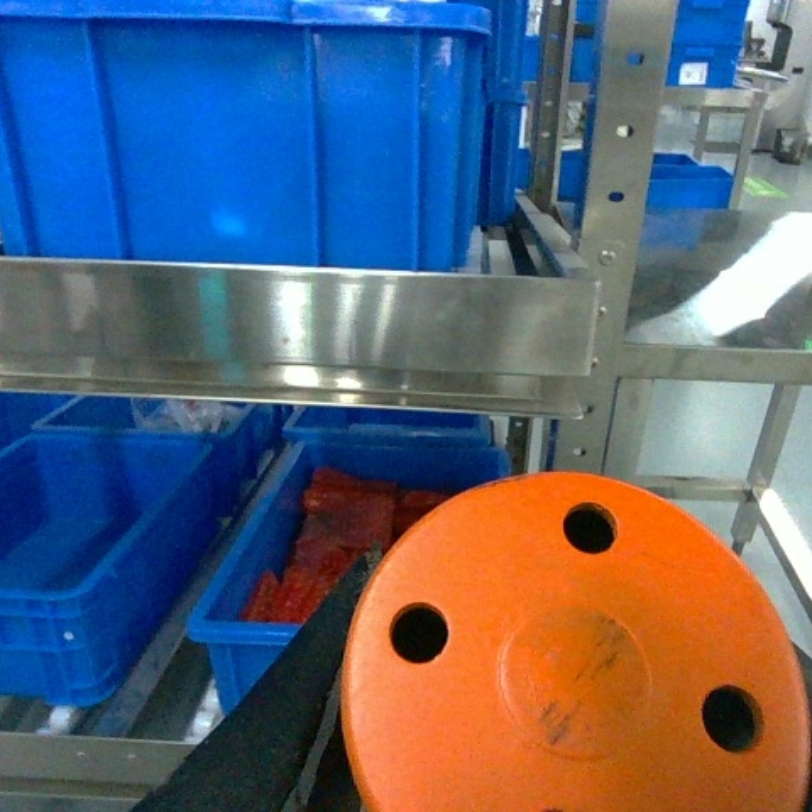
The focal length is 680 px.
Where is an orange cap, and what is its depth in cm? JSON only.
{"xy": [562, 647], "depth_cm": 6.5}
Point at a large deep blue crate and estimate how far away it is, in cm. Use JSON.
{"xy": [242, 647], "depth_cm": 71.6}
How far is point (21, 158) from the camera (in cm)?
43.9
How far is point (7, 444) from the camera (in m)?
1.30
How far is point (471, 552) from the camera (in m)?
0.07
